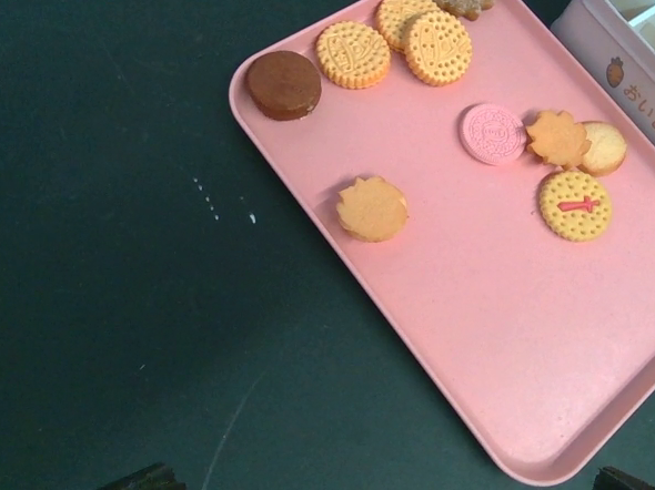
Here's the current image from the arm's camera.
> vertically in the picture, does the pale pink cookie @ (493, 135) go down or up to reach the salmon-pink tray @ (548, 324)?
down
> Move the salmon-pink tray @ (548, 324), not the camera: which way, horizontally, gets it centred in the image?
left
> In image coordinates, is the plain dark brown cookie @ (284, 79) located right or left of the pale pink cookie @ (493, 135)?
left
> Quick one: the pale pink cookie @ (493, 135) narrower than 0.021 m? Reply YES or NO.
NO
> To get to the plain dark brown cookie @ (284, 79), what vertical direction in the photo does the salmon-pink tray @ (548, 324) need to move in?
up
